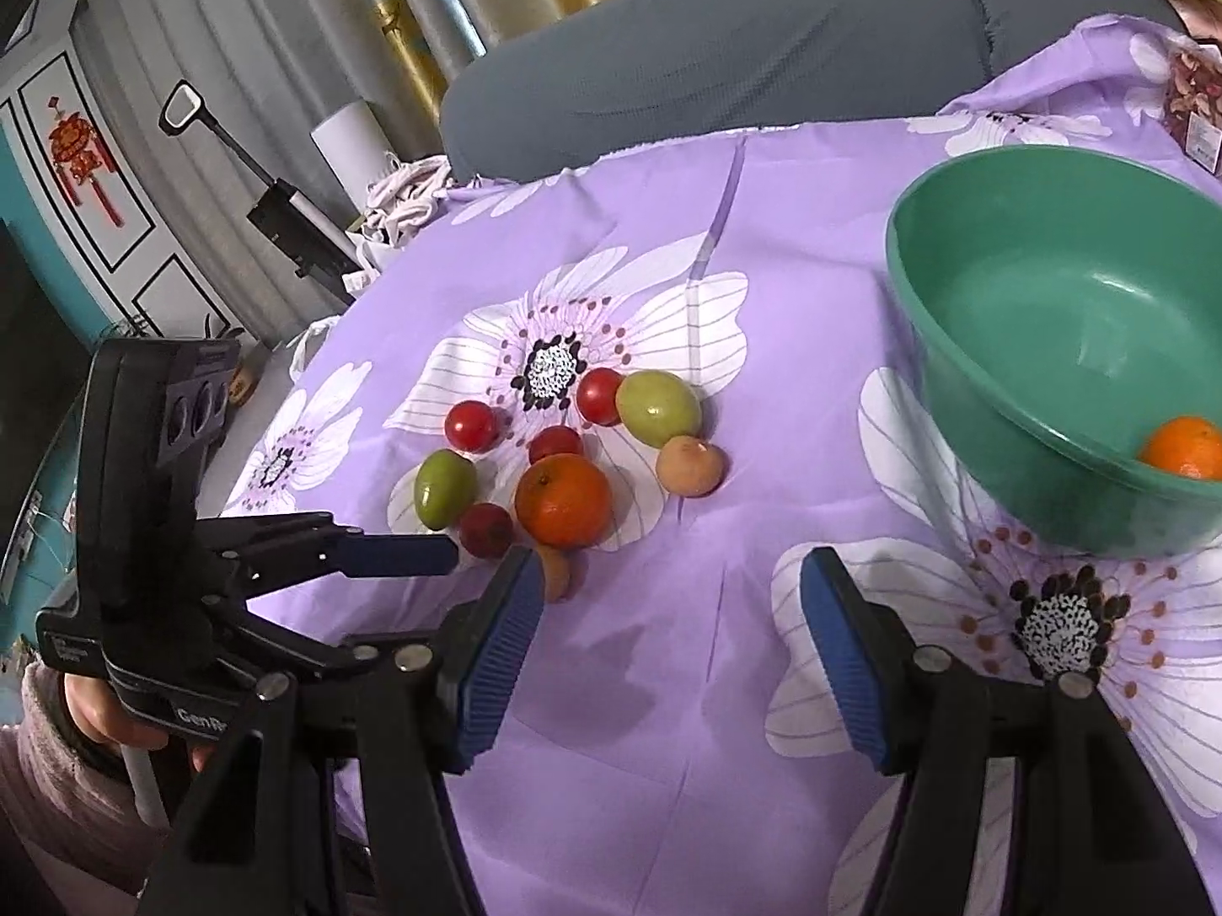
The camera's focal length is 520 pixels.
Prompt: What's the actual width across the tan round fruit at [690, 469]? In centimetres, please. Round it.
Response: About 3 cm

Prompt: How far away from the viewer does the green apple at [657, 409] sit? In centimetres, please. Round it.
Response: About 23 cm

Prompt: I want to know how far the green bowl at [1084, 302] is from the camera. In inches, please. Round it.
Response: About 8 in

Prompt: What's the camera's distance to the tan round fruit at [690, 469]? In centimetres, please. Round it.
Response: About 21 cm

